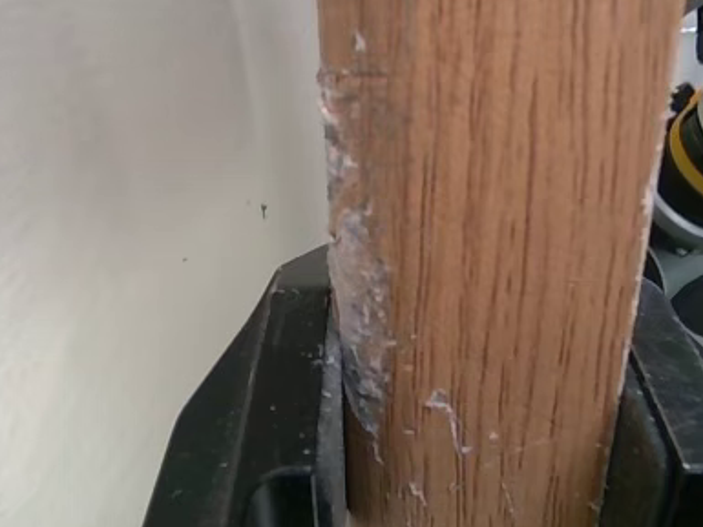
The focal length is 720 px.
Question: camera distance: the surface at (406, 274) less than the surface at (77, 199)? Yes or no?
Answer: Yes.

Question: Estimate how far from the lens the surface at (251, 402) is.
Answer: 0.066 m.

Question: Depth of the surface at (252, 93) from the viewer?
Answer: 0.205 m.

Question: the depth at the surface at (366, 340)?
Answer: 0.064 m.

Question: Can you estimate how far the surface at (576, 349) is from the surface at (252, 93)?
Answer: 0.161 m.

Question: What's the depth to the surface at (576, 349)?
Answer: 0.061 m.

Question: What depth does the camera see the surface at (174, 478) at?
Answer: 0.062 m.

